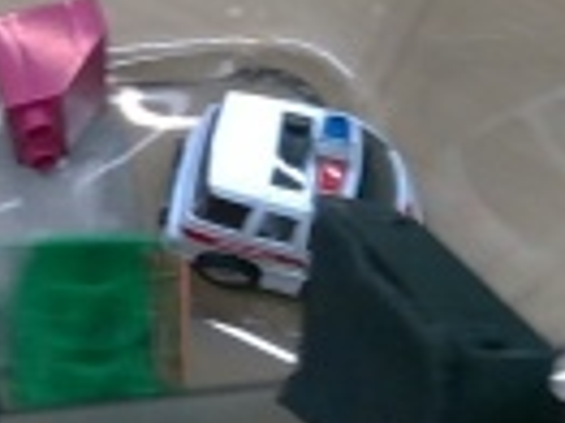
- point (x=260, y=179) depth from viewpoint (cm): 22.3
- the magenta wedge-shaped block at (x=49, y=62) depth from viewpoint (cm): 23.6
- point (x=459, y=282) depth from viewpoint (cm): 8.8
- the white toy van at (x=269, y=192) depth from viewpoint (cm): 22.3
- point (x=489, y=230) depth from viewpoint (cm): 27.4
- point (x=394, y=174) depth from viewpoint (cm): 24.4
